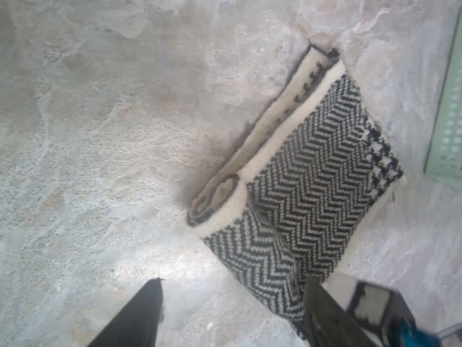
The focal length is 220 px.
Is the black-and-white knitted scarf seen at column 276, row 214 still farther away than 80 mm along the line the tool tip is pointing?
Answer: yes
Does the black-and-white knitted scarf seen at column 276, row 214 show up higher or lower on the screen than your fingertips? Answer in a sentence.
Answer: In the image, the black-and-white knitted scarf seen at column 276, row 214 appears higher than the fingertips.
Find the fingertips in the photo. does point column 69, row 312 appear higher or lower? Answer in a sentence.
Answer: Point column 69, row 312 is lower in the photo.
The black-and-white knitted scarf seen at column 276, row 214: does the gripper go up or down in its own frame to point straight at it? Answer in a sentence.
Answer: In the gripper's own frame, the vertical direction toward the black-and-white knitted scarf seen at column 276, row 214 is down.
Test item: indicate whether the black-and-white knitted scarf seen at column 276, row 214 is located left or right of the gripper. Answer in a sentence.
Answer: Measured against the claw, the black-and-white knitted scarf seen at column 276, row 214 lies right.
